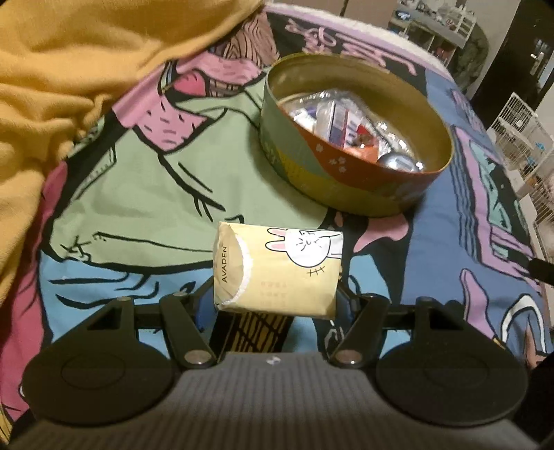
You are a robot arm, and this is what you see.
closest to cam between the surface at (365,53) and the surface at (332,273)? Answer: The surface at (332,273) is the nearer one.
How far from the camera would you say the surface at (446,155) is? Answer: Roughly 27.8 cm from the viewpoint.
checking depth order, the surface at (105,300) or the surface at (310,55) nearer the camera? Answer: I'd say the surface at (105,300).
